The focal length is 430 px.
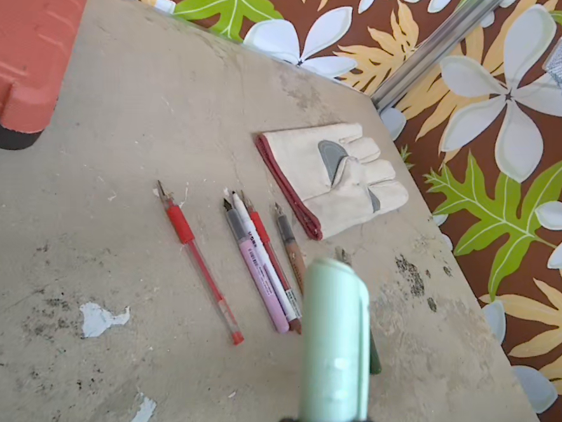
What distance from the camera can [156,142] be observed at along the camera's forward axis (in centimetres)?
38.8

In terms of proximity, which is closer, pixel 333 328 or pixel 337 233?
pixel 333 328

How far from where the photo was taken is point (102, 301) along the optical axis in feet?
0.94

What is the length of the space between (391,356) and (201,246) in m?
0.23

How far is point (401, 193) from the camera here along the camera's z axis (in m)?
0.61

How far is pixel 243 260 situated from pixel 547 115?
544 mm

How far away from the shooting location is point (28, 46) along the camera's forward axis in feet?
0.93

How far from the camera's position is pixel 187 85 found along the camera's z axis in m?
0.46

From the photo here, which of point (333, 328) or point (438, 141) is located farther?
point (438, 141)

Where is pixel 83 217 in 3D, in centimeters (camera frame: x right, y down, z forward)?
(-13.3, 0.4, 30.9)

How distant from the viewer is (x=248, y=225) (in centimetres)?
39.2

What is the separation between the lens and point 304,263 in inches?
16.80

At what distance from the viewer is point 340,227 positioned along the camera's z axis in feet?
1.58

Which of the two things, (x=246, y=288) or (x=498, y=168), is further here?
(x=498, y=168)

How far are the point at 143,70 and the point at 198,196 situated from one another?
0.442 ft

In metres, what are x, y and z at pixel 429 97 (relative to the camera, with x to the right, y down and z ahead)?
(0.285, -0.202, 0.785)

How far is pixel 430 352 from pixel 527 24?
0.52 m
